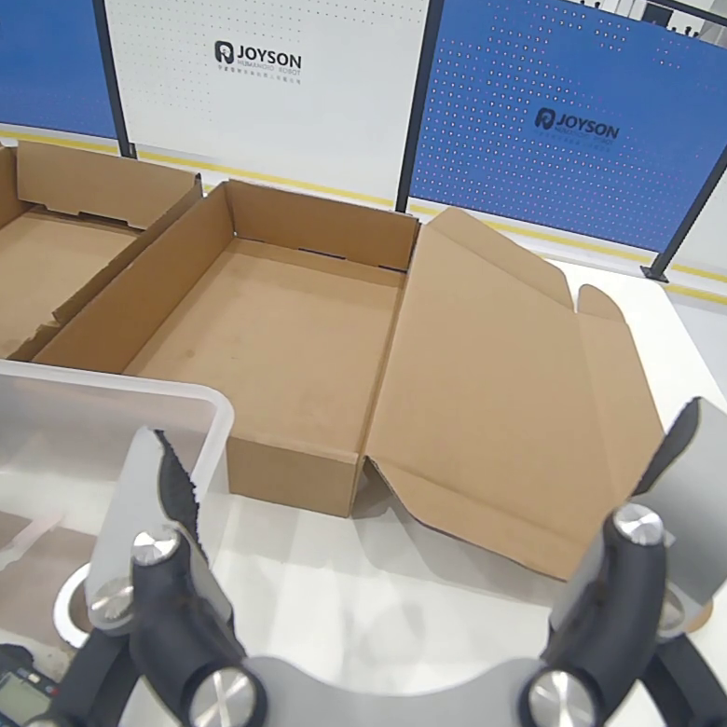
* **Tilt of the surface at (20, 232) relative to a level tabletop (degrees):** 1 degree
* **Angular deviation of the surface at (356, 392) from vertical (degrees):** 88 degrees
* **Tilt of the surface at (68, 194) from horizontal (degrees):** 66 degrees
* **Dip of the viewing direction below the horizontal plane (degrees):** 43 degrees
